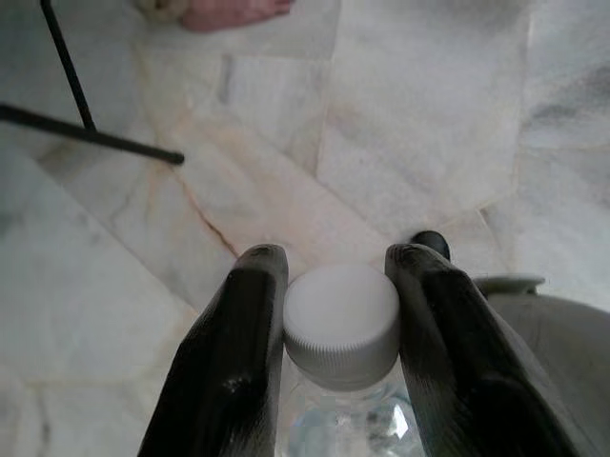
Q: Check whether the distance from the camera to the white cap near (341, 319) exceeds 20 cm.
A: no
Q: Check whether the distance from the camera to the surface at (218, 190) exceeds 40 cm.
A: yes
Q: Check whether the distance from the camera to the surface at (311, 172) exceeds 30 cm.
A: yes
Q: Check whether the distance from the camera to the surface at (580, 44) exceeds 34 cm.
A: yes
